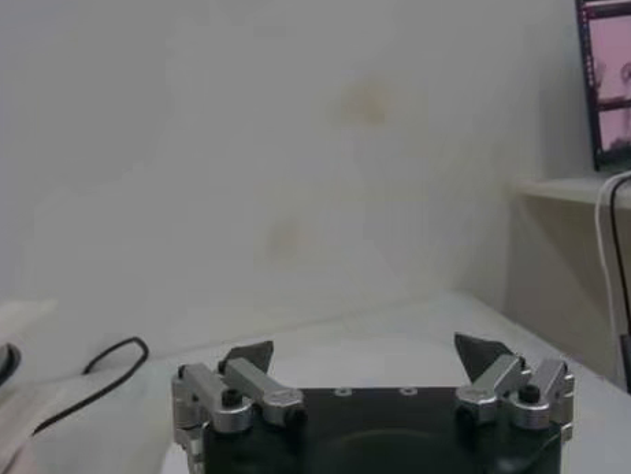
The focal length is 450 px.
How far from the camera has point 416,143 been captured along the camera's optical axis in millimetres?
714

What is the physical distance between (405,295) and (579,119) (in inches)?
17.09

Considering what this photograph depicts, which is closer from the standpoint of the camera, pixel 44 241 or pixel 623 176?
pixel 623 176

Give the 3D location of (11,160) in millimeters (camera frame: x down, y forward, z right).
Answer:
(-101, 622, -402)

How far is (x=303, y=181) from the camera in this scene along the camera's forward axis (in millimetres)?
689

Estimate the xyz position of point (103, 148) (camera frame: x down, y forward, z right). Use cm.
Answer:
(-12.0, 63.5, -28.9)

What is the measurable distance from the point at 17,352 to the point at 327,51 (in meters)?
0.54

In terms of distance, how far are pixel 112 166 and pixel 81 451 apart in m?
0.36

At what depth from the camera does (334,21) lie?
658 millimetres

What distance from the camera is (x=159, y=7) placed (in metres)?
0.61

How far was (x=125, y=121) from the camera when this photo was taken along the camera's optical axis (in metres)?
0.63

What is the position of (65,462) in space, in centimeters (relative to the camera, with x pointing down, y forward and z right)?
(22.6, 46.3, -25.1)

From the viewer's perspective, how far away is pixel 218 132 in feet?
2.15

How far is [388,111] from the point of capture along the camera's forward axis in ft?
2.29

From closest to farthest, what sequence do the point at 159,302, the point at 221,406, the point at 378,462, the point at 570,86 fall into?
1. the point at 378,462
2. the point at 221,406
3. the point at 159,302
4. the point at 570,86

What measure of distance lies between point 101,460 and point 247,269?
1.034 feet

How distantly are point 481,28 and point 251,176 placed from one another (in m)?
0.43

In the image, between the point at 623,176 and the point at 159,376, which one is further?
the point at 159,376

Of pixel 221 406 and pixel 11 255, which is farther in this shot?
pixel 11 255

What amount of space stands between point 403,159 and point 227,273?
0.33m

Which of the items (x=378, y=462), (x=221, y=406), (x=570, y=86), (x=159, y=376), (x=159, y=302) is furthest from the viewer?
(x=570, y=86)

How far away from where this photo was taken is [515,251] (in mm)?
779

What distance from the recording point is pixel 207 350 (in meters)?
0.68
